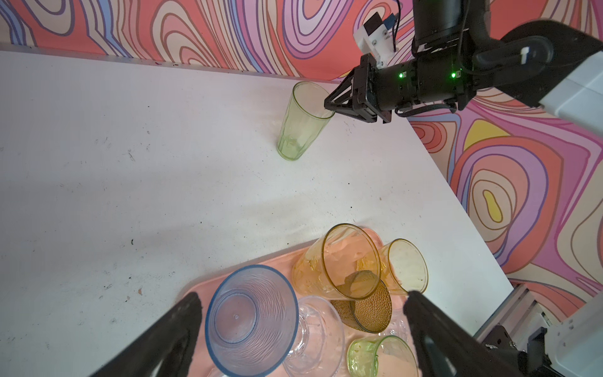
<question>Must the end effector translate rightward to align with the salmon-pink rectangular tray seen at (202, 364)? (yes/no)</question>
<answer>No</answer>
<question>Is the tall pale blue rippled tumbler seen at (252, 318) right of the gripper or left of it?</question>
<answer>Left</answer>
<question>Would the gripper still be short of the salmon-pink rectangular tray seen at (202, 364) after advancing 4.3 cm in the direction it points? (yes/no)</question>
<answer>Yes</answer>
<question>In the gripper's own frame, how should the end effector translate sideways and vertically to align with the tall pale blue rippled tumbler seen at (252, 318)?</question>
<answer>7.2 cm left, 21.1 cm down</answer>
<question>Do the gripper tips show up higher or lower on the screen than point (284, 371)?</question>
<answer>Higher</answer>
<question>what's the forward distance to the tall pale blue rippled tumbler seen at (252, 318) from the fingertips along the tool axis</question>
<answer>About 13.2 cm</answer>
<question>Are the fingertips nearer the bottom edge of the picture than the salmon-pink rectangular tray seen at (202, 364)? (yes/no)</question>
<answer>No</answer>
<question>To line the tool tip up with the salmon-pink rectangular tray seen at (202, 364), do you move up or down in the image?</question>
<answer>Down</answer>
